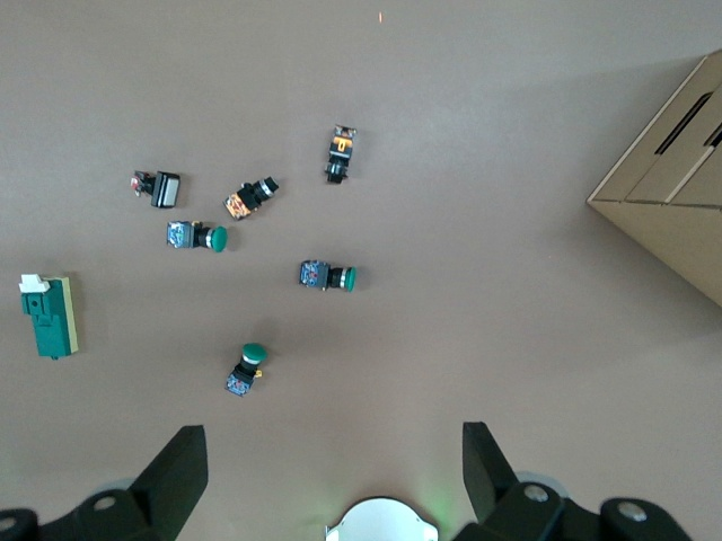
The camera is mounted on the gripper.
Between the spot at pixel [165, 487] and the spot at pixel [255, 216], which is nearer the lens?
=> the spot at pixel [165, 487]
dist the spot at pixel [255, 216] to the spot at pixel [96, 134]? In mm, please.
=> 259 millimeters
Depth of the spot at pixel [485, 298] from the viewer? In mm, please.
=> 662 millimeters
Does the camera see the spot at pixel [314, 521] from a shorter distance than the spot at pixel [458, 50]? Reply YES or NO.
=> NO
The spot at pixel [485, 298] is how far from the spot at pixel [314, 521]? In mm, please.
=> 480 millimeters
From the camera, how far is the spot at pixel [367, 298]? In mm, please.
=> 666 millimeters
how far the spot at pixel [165, 487] from the spot at pixel [367, 298]
In mm, please.
=> 552 millimeters
